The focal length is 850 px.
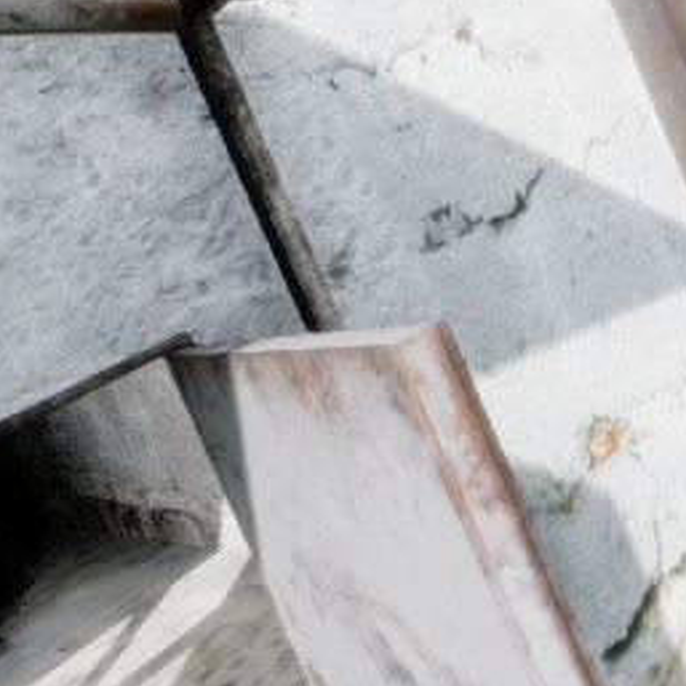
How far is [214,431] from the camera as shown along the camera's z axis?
1.91 metres

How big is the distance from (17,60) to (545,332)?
1604mm

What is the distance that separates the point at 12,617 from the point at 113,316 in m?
7.97

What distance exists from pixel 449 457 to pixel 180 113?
1.40m

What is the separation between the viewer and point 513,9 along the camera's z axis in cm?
270

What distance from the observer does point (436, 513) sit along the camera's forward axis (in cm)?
107

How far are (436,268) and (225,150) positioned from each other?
0.68 m

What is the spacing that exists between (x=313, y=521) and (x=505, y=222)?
1.33 m

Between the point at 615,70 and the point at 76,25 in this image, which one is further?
the point at 615,70

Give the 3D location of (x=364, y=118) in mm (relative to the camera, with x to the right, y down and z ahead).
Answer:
(58, -628, 2354)

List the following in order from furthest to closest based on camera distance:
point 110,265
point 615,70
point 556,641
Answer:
1. point 615,70
2. point 110,265
3. point 556,641

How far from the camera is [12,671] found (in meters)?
7.84

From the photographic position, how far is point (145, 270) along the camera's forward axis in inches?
79.8

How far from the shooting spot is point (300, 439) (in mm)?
1416

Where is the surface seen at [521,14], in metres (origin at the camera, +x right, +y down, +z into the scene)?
(0.60, -1.12, 2.72)

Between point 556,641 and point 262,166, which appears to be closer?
point 556,641

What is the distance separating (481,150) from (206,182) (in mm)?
892

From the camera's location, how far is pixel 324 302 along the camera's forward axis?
6.88ft

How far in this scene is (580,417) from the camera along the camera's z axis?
268 cm

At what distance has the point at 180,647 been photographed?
6.60 meters

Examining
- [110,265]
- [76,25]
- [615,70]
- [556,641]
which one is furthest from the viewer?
[615,70]

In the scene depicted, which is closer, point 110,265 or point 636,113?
point 110,265

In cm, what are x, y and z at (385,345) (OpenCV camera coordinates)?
(5, 0, 98)
